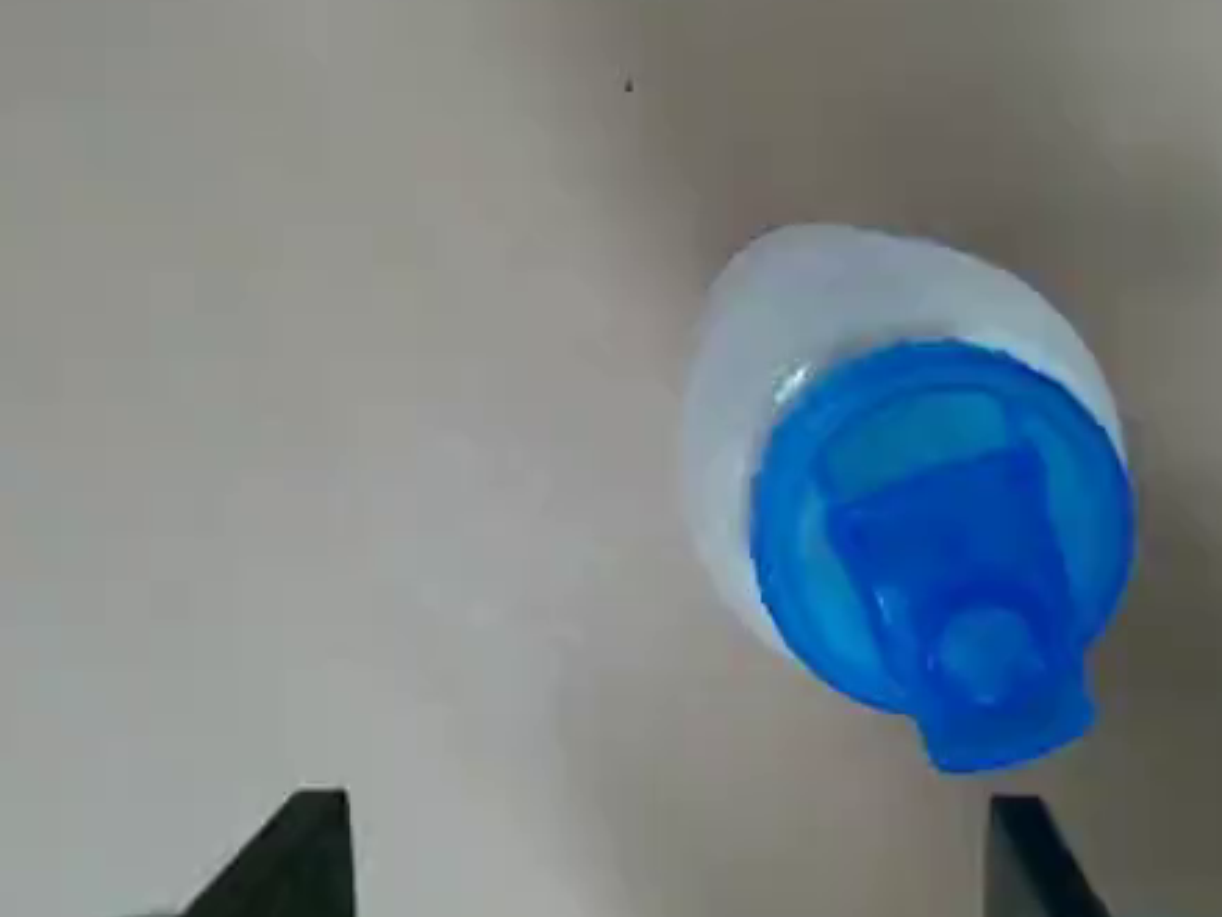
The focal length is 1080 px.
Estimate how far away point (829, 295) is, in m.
0.214
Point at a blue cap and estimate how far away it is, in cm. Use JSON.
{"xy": [940, 490], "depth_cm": 16.5}
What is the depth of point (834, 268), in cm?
23.5
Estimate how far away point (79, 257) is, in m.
0.398
